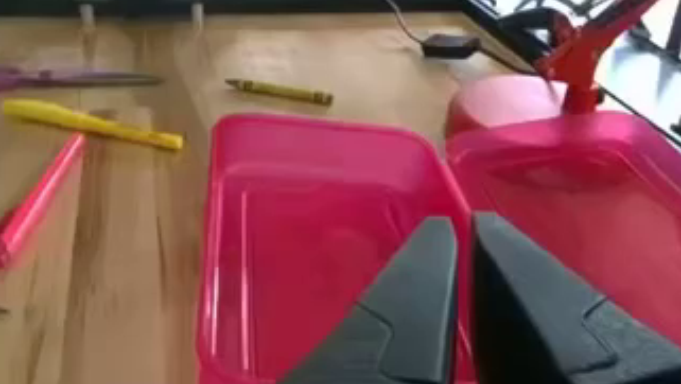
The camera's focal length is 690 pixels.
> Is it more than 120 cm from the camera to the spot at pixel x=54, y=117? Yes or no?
no
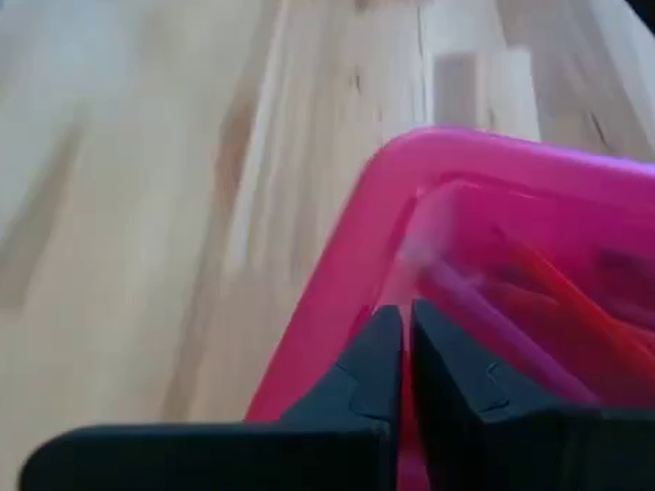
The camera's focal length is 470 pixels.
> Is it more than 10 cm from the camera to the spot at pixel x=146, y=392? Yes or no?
yes
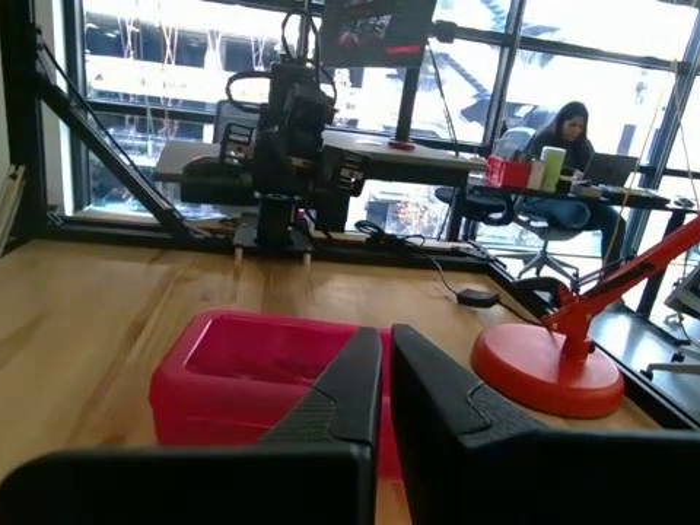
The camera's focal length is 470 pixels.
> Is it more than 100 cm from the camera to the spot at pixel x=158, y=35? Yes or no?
yes
